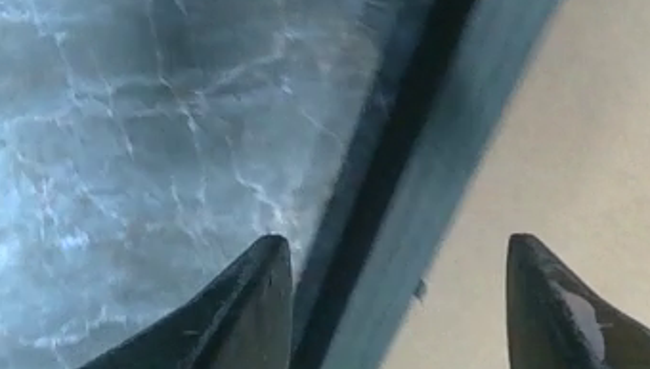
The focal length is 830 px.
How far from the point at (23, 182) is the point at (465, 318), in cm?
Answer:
~10.3 cm
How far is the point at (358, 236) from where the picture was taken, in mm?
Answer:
178 mm or so.
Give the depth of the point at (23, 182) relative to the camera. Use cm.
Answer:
I'd estimate 15.7 cm.
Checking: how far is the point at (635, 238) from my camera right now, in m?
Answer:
Its depth is about 0.189 m.
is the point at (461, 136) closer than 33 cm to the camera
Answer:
Yes
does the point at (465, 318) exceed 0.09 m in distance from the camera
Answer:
Yes
